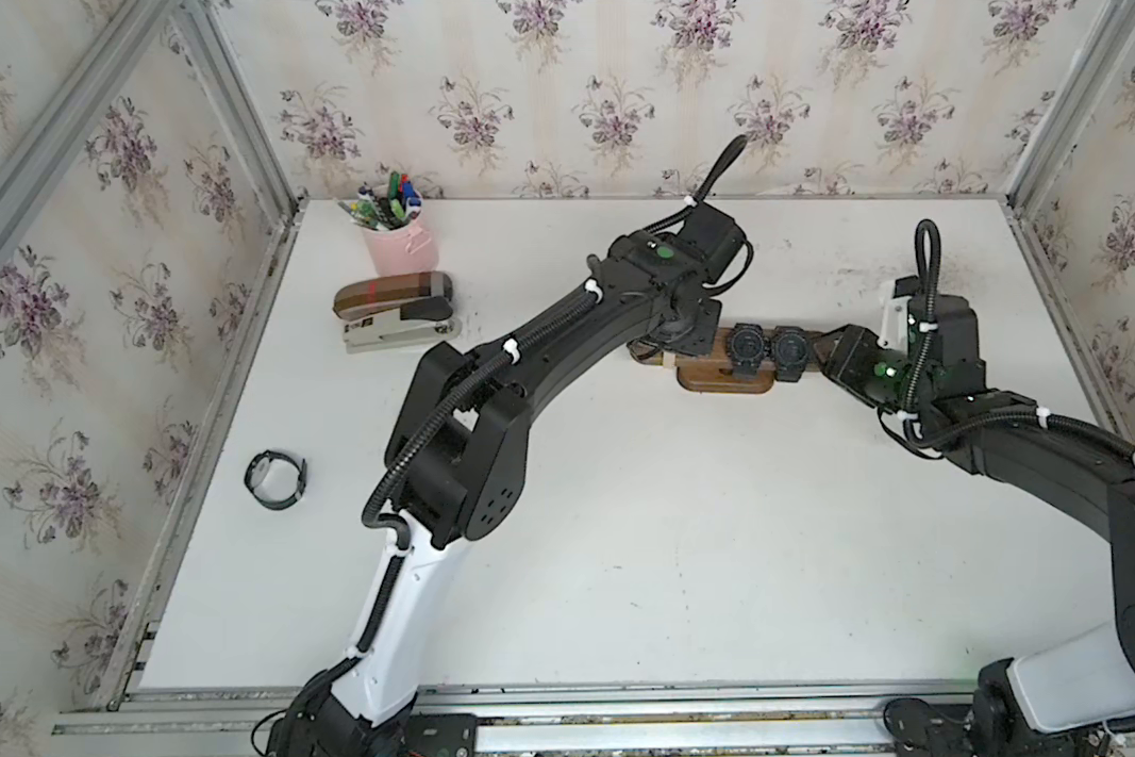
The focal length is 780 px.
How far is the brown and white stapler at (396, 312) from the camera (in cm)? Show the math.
Actual size: about 15.4 cm
Edges: (340, 320), (453, 303)
Size in the image = sqrt((453 - 340)^2 + (320 - 303)^2) = 114 px
Depth = focal length * actual size / size in the image = 780 * 15.4 / 114 = 105.4 cm
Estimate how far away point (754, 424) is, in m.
0.97
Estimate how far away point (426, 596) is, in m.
0.59
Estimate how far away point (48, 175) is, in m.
0.71
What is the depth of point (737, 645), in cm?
81.1
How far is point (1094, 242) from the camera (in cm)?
110.0
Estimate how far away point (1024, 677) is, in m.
0.64
